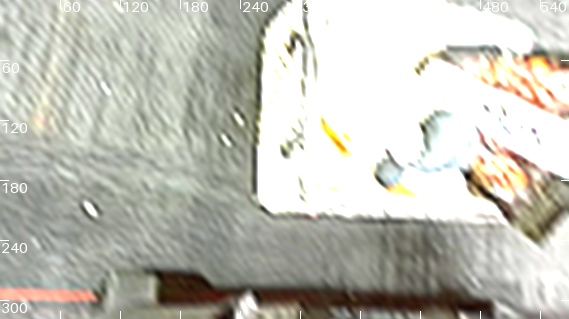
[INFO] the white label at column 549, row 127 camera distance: 0.49 m
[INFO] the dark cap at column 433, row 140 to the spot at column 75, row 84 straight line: 0.46 m
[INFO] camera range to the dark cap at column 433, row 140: 0.42 m
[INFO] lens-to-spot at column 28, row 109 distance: 0.50 m
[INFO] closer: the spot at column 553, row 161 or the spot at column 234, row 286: The spot at column 553, row 161
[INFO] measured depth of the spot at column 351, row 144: 0.55 m
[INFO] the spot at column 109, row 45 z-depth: 0.54 m
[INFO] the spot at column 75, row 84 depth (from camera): 0.52 m
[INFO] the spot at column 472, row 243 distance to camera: 0.73 m
